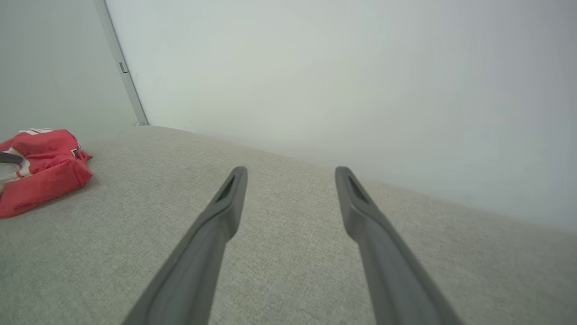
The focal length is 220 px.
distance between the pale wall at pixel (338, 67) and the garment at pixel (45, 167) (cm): 50
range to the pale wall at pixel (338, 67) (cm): 43
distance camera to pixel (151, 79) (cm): 75
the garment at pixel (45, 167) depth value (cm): 29
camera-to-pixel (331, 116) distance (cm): 48
